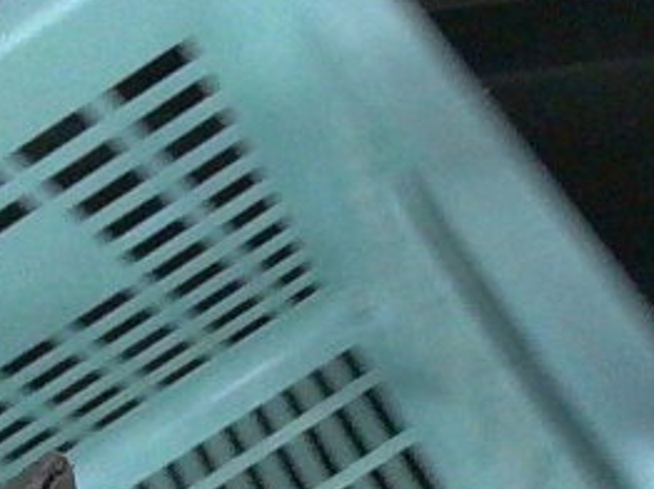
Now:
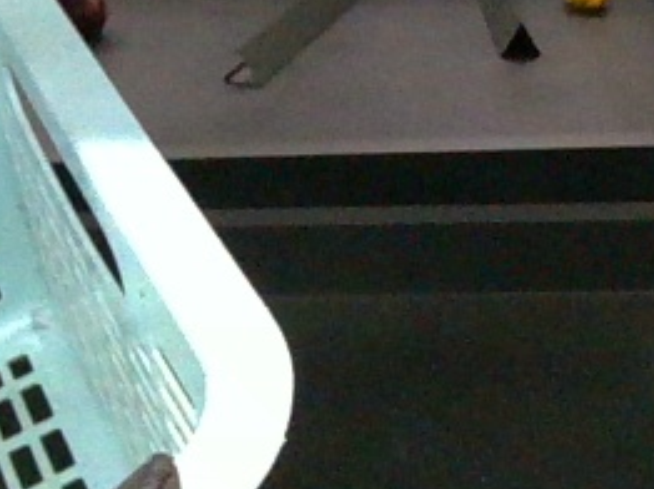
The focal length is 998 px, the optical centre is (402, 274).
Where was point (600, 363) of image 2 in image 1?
out of view
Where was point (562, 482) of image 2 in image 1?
out of view
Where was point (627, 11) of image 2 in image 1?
out of view
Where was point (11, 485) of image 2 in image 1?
out of view
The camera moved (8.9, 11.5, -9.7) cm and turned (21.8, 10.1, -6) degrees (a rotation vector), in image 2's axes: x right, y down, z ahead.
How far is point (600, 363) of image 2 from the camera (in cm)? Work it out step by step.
In image 1: out of view, so can't triangulate
Depth: about 73.8 cm
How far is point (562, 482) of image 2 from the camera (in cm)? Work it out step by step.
In image 1: out of view, so can't triangulate
Depth: about 63.7 cm
